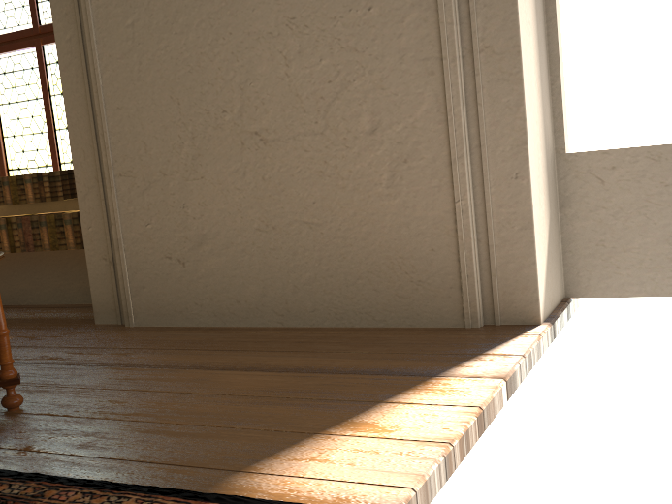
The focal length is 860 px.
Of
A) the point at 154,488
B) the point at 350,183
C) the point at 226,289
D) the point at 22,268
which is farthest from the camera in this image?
the point at 22,268

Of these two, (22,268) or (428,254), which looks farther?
(22,268)

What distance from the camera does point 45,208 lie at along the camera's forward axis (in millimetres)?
9029

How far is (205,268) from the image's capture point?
7.11m

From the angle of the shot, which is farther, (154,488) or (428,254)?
(428,254)

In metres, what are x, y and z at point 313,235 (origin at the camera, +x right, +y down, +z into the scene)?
(-0.17, -0.13, 6.65)

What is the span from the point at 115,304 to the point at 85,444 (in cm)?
333

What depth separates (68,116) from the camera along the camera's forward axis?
756cm

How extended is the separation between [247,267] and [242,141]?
1014mm

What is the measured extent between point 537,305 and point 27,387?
141 inches

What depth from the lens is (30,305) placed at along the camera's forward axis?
30.5ft

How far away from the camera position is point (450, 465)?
13.0 feet

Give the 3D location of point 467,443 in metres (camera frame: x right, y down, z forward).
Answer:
(0.64, 0.93, 4.21)

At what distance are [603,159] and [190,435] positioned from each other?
3.93 meters

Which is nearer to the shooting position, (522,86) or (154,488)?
(154,488)

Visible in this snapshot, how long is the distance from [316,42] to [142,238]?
2305 millimetres

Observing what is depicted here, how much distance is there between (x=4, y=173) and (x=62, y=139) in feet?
2.89

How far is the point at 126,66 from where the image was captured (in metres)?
7.11

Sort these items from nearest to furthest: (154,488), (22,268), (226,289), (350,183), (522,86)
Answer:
(154,488), (522,86), (350,183), (226,289), (22,268)

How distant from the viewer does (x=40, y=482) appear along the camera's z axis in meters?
3.89

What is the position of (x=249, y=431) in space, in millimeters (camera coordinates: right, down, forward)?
(-446, 929, 4416)

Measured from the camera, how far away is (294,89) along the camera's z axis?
652 centimetres

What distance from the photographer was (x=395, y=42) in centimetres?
614
